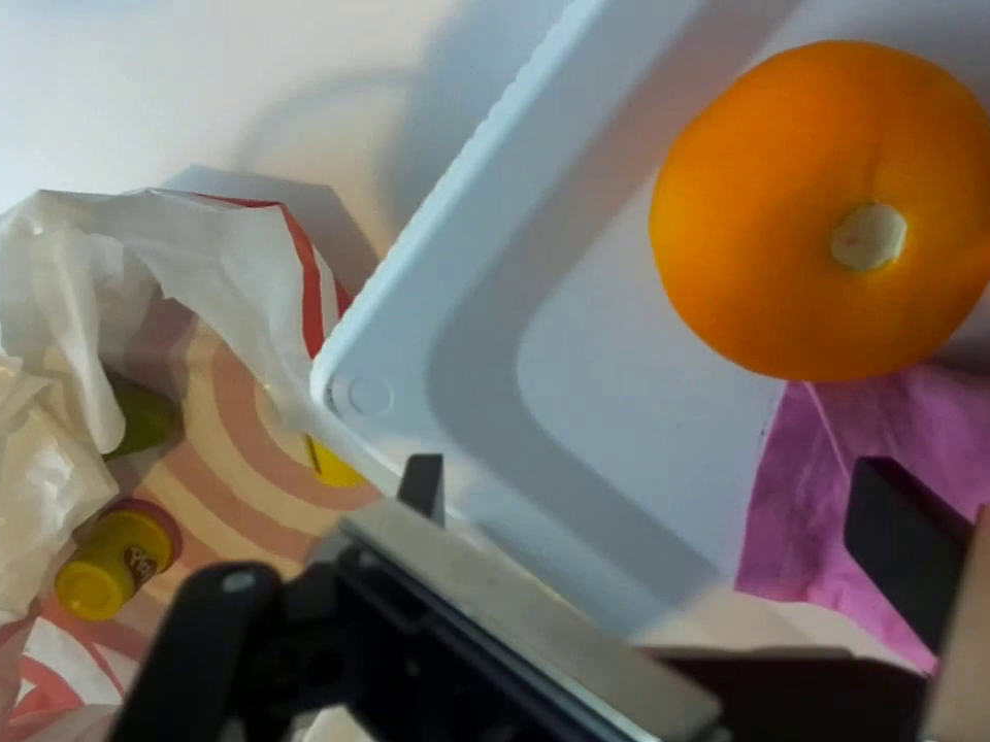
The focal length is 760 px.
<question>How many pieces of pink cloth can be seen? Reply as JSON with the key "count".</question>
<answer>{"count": 1}</answer>
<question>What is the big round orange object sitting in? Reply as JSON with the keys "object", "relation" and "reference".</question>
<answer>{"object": "big round orange object", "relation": "in", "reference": "white tray"}</answer>
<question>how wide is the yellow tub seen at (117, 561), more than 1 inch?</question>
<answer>yes</answer>
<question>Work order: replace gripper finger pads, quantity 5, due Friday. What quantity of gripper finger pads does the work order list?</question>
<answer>The work order lists 5 gripper finger pads.</answer>
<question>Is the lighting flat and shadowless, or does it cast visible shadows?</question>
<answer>It casts visible shadows</answer>
